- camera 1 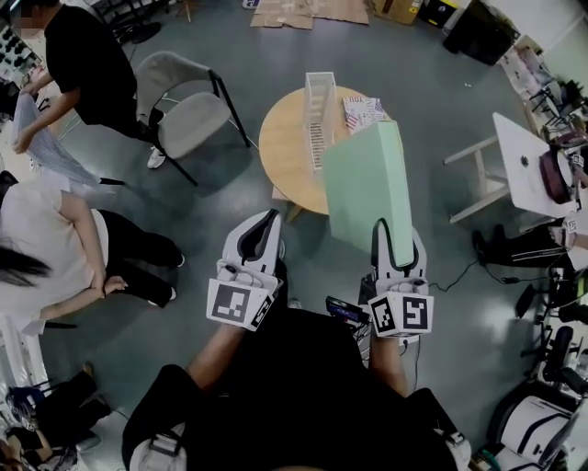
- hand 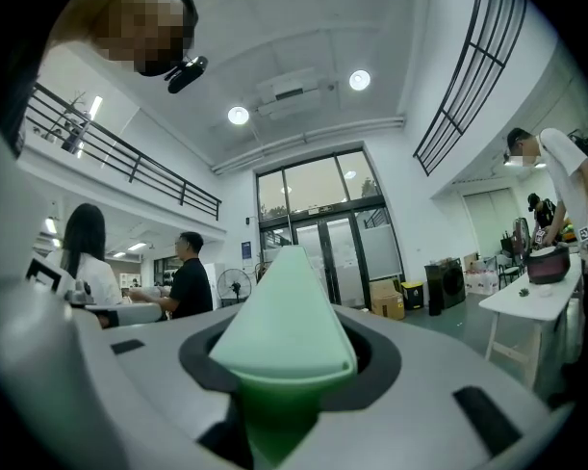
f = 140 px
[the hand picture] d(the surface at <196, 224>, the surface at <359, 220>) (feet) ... 12.5
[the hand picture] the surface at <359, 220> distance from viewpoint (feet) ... 10.6
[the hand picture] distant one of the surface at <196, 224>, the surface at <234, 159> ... surface at <234, 159>
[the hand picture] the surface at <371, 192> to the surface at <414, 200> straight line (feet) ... 3.4
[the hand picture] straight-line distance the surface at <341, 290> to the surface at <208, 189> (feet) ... 14.4
